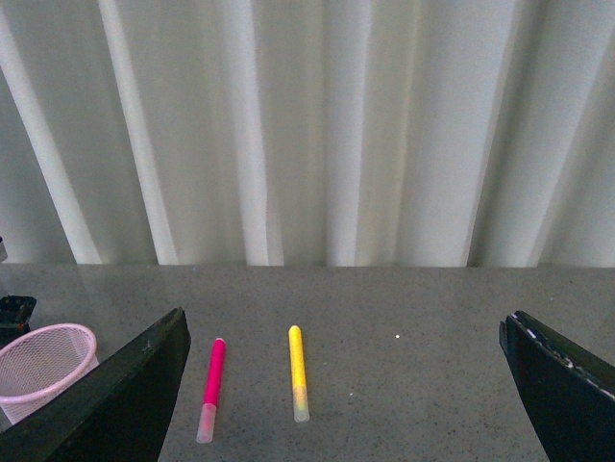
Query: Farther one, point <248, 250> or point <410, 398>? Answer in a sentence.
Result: It's point <248, 250>.
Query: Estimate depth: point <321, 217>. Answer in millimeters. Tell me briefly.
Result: Looks like 643 millimeters.
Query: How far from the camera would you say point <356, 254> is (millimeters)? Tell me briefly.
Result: About 647 millimeters from the camera.
